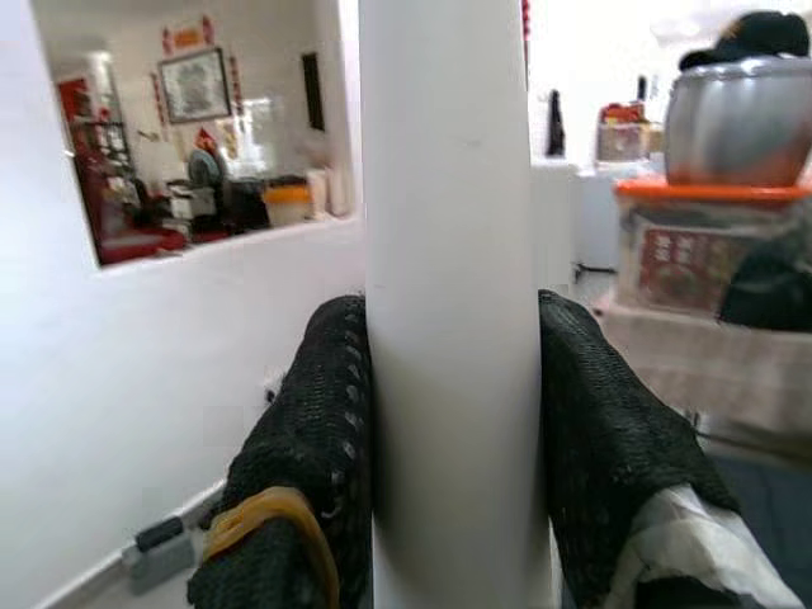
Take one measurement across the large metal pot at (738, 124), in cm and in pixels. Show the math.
Real size ≈ 21.3 cm
Endpoints: (738, 62), (738, 184)
Size in the image = 184 - 62 = 122 px
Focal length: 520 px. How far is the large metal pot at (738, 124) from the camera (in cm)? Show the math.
Depth = focal length · real size / size in the image = 520 · 21.3 / 122 = 90.8 cm
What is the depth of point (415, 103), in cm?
7.2
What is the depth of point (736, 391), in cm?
95.1
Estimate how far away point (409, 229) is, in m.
0.074
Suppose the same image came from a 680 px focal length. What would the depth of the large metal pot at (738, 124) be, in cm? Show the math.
Depth = focal length · real size / size in the image = 680 · 21.3 / 122 = 118.7 cm
